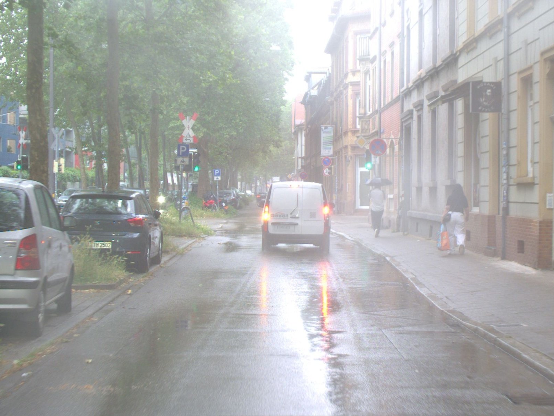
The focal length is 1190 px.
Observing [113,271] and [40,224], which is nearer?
[40,224]

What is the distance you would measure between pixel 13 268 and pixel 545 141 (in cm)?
1202

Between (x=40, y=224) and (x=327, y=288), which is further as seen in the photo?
(x=327, y=288)

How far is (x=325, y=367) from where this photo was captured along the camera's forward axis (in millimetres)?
10044

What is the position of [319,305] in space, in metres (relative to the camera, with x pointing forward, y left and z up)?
(29.56, -1.07, -2.42)

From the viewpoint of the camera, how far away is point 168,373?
9.75 m

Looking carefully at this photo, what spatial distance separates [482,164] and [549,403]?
1969 centimetres

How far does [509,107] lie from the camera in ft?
76.4

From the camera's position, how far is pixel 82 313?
1418cm

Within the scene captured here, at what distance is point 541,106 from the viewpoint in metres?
21.9

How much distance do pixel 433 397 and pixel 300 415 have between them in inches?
46.6

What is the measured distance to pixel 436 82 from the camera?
115ft

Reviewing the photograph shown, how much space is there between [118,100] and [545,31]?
10629 millimetres

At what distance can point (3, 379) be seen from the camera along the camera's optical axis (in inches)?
364

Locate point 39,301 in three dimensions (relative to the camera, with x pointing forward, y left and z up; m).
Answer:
(11.34, 2.26, -0.88)

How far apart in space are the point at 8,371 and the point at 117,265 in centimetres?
862

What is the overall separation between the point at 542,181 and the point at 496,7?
598 centimetres

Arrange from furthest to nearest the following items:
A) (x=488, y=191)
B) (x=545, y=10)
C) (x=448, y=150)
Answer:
(x=448, y=150) > (x=488, y=191) > (x=545, y=10)

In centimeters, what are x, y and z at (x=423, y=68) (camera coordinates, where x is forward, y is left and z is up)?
(3857, -476, 451)

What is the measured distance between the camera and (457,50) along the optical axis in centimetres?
3131

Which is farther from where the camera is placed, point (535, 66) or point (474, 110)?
point (474, 110)

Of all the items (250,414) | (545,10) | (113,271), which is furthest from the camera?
(545,10)

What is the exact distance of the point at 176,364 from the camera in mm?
10277
